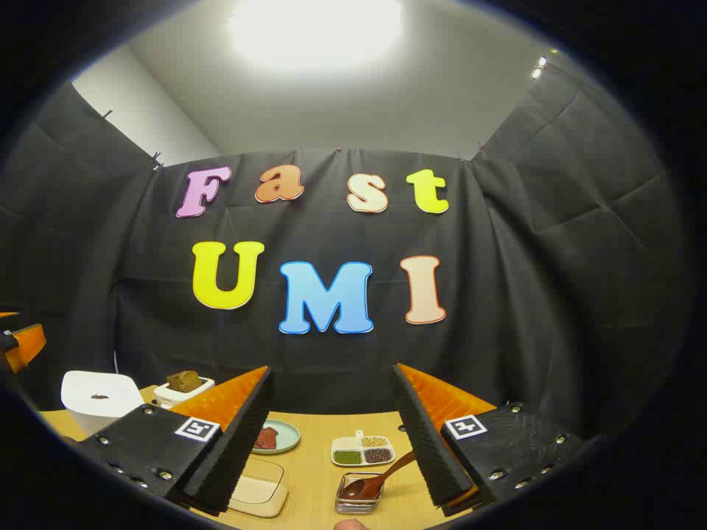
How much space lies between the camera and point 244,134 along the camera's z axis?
8.076ft

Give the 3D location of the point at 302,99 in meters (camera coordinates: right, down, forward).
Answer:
(-0.499, -2.069, 1.918)

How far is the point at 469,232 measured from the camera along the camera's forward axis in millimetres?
1018

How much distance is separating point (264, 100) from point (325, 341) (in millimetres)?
2784

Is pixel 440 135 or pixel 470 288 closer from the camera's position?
pixel 470 288

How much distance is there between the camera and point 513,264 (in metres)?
0.804

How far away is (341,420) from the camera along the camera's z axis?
0.621 m

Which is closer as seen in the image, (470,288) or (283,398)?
(283,398)

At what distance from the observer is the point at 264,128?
2.384 meters

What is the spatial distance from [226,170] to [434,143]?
8.496 ft

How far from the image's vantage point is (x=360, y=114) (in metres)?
2.182

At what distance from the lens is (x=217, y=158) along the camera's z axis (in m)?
1.115

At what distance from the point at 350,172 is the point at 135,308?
54.08 inches

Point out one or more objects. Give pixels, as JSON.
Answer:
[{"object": "wooden spoon", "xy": [374, 484]}]

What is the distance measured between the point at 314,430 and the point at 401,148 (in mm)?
3307

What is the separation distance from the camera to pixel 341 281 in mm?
945

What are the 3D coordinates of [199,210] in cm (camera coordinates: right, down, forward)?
(-77.9, -32.5, 98.7)

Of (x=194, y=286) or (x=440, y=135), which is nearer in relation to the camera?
(x=194, y=286)
